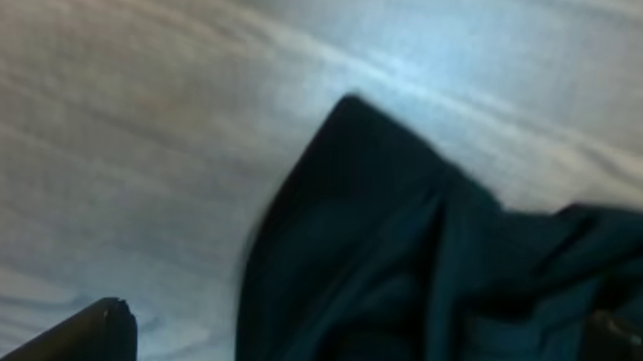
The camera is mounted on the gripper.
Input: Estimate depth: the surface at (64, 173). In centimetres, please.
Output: Somewhere near 28.8 centimetres.
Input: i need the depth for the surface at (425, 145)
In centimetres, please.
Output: I'd estimate 29.8 centimetres.
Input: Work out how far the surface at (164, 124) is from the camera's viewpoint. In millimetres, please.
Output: Roughly 287 millimetres from the viewpoint.
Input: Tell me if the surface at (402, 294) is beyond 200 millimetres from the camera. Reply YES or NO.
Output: YES
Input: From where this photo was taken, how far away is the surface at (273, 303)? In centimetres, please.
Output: 29.6 centimetres or so.
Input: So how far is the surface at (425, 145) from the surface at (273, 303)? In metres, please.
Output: Around 0.112 metres.
